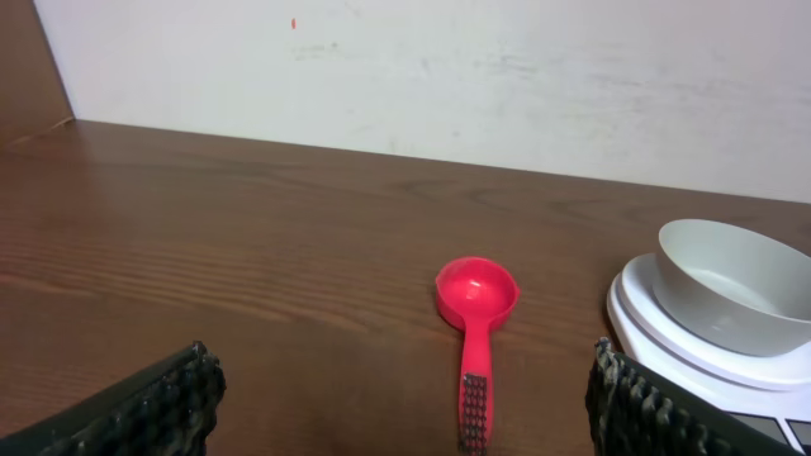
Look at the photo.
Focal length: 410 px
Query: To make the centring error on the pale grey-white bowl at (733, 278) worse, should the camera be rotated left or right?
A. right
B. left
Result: B.
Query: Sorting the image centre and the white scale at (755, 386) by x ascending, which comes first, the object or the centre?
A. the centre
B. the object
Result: A.
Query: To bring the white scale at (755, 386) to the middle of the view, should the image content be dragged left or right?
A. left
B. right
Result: A.
